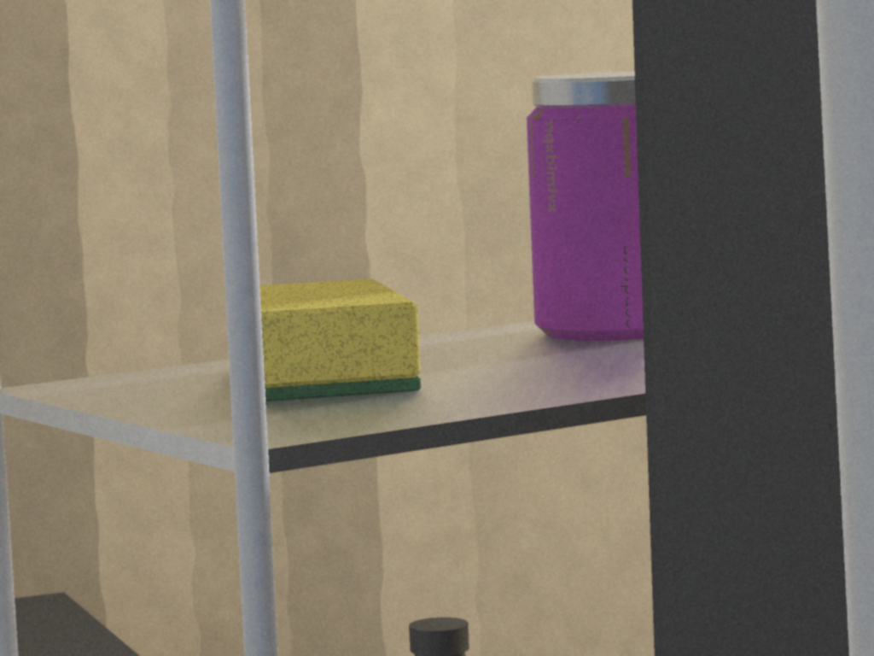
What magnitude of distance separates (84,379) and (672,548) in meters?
0.41

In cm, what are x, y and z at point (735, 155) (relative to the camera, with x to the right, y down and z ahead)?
(10.4, -6.0, 96.6)

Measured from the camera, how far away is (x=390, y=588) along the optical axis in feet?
13.64

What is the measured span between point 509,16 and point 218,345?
2.130ft

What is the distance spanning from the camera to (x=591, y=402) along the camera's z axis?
119.3 centimetres

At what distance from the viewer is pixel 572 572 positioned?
413.8 cm

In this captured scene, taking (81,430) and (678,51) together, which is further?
(81,430)

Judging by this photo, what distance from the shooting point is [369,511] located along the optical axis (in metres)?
4.15

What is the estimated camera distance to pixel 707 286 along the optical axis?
983 millimetres

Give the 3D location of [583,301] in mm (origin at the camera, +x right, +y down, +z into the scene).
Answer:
(73, -13, 1381)

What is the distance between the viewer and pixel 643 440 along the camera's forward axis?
13.473ft

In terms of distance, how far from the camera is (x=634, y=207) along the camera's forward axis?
54.08 inches

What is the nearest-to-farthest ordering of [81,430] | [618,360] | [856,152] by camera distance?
[856,152] → [81,430] → [618,360]

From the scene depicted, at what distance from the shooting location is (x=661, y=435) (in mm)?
1008

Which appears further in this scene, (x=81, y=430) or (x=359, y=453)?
(x=81, y=430)

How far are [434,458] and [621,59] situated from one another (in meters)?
0.65

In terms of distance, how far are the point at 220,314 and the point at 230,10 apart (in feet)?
10.04
